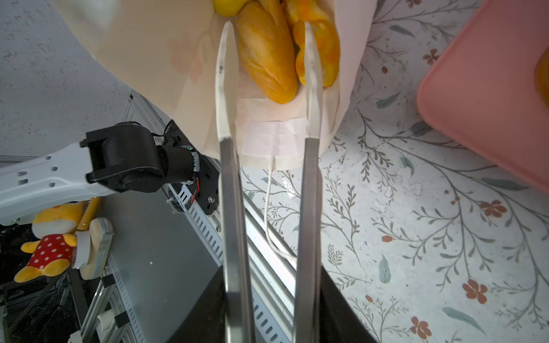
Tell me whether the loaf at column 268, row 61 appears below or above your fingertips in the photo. Above
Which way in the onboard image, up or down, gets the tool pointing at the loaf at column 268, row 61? Up
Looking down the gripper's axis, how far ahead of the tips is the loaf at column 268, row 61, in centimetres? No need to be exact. 13 centimeters
